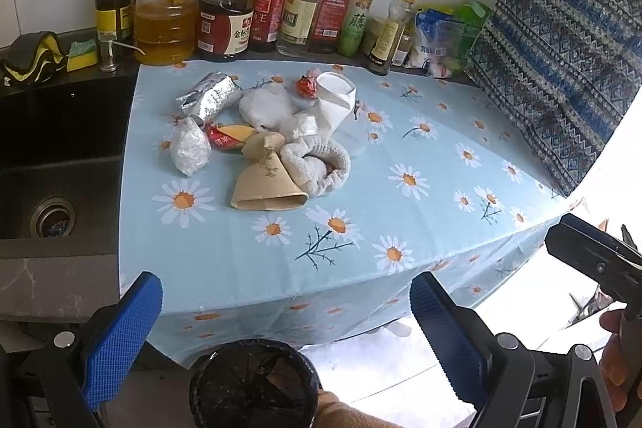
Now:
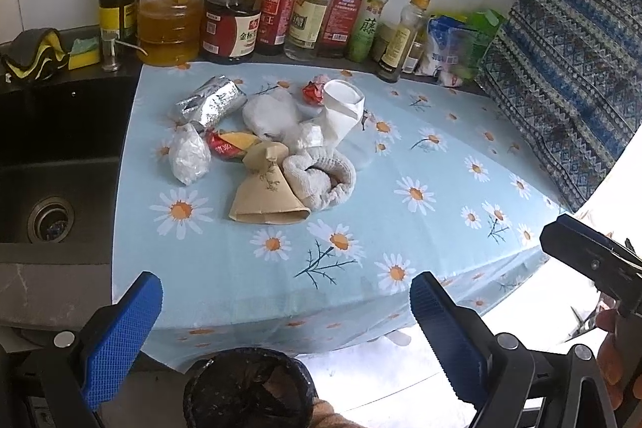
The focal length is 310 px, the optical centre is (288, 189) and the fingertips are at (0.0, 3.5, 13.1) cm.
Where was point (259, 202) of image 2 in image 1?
[259, 188]
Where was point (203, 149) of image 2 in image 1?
[203, 141]
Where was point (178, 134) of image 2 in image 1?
[179, 127]
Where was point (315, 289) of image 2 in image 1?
[316, 270]
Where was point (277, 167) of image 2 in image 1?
[275, 154]
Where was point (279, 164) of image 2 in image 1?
[277, 152]
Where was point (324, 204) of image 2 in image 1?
[321, 190]
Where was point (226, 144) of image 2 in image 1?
[225, 136]
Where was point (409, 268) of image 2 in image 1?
[405, 249]
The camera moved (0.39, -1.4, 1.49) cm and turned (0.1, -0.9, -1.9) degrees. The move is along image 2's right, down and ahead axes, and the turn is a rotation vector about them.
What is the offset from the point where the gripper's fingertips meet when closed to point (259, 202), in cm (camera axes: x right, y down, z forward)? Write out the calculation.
Match in image 1: (259, 188)
Lens distortion: small
Without the rotation = (259, 188) rotated by (-0.1, 0.9, 1.9) degrees = (264, 188)
Parallax in y = 188 − 202 = -14 px
Pixels from centre = 188 − 189 = -1 px
Depth = (focal length × move down − pixels from centre × move ahead) ÷ parallax = (310 × (-1.4) − (-1) × 1.49) ÷ (-14) = (-434 − (-1.49)) ÷ (-14) = -432.51 ÷ (-14) = 30.9 cm
Right of the camera = (x − centre x) × depth ÷ focal length = (259 − 288) × 30.9 ÷ 310 = -2.9 cm
Down from the camera = (y − centre y) × depth ÷ focal length = (202 − 189) × 30.9 ÷ 310 = 1.3 cm
Offset = (right, down, depth) − fingertips = (-2.9, 1.3, 30.9) − (0.0, 3.5, 13.1) = (-2.9, -2.2, 17.8) cm
If I closed now, would that point be between the fingertips? no
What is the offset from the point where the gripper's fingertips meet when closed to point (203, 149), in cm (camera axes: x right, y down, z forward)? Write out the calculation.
Match in image 1: (203, 141)
Lens distortion: too large to triangulate
Depth by eye ≈ 32.1 cm
Right of the camera ≈ -9.1 cm
Down from the camera ≈ -4.3 cm
Offset = (right, down, depth) − fingertips = (-9.1, -4.3, 32.1) − (0.0, 3.5, 13.1) = (-9.1, -7.8, 19.0) cm
If I closed now, would that point be between the fingertips? no
